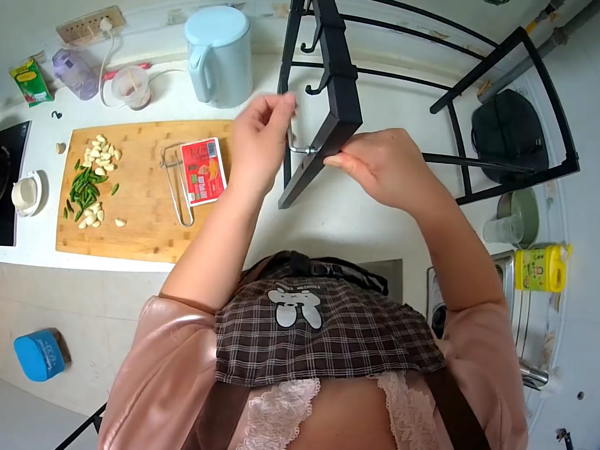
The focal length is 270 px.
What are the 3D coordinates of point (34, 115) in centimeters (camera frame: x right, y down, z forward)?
(-86.3, -36.0, 51.1)

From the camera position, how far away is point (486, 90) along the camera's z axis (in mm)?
795

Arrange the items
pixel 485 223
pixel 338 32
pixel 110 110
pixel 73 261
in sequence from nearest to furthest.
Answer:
1. pixel 338 32
2. pixel 73 261
3. pixel 110 110
4. pixel 485 223

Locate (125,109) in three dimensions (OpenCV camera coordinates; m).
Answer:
(-0.478, -0.322, 0.592)

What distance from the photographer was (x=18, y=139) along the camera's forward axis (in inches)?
18.25

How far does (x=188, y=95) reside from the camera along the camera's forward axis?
60.3 cm

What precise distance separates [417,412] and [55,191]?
0.880m

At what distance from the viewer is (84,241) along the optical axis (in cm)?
51.6

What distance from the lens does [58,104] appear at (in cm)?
53.1

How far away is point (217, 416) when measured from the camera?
0.163 meters

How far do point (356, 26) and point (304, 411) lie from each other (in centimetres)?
78.9

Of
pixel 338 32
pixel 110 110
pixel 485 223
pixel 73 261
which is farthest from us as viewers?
pixel 485 223

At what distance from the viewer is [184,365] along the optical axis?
20.7 centimetres

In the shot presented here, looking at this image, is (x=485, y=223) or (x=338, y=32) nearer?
(x=338, y=32)

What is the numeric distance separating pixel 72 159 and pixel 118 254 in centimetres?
31.0

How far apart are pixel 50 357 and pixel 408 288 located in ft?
5.380

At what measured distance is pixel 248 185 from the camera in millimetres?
275

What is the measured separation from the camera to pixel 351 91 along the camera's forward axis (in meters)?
0.199

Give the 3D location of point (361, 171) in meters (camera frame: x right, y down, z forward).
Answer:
(0.064, -0.054, 0.272)

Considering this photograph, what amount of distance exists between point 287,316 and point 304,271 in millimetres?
143

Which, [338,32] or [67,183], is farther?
[67,183]

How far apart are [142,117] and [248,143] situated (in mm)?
540
